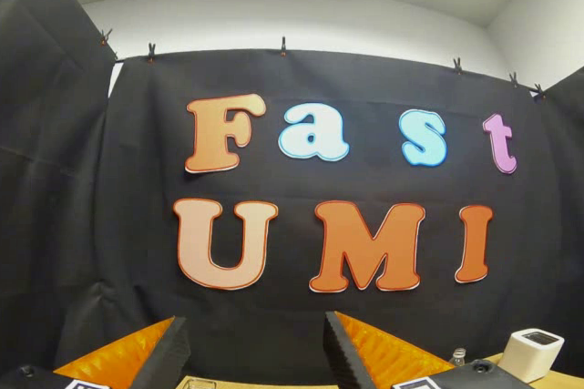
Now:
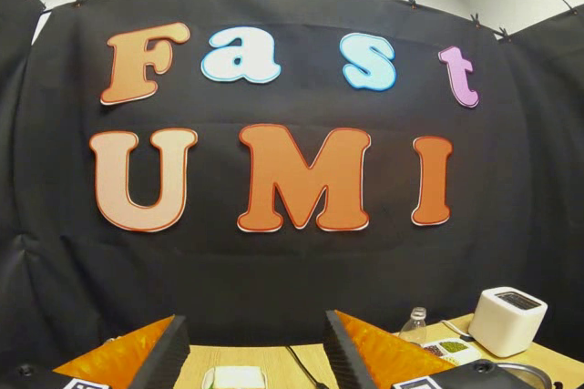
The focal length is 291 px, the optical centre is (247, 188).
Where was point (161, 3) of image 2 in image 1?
[235, 69]
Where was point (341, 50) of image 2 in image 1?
[400, 128]
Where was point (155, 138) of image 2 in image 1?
[238, 209]
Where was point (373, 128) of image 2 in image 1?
[426, 202]
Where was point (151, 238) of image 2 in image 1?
[229, 294]
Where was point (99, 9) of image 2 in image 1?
[174, 68]
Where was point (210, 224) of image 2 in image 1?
[284, 284]
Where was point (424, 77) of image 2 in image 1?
[470, 149]
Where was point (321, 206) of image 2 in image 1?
[380, 270]
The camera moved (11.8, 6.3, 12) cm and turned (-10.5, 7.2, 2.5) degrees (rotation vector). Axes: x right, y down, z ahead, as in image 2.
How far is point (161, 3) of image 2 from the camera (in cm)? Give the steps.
Same point in image 1: (235, 69)
Lens distortion: too large to triangulate
Depth by eye ≈ 87.1 cm
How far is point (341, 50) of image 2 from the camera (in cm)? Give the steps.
Same point in image 1: (400, 128)
Lens distortion: too large to triangulate
Depth by eye ≈ 82.1 cm
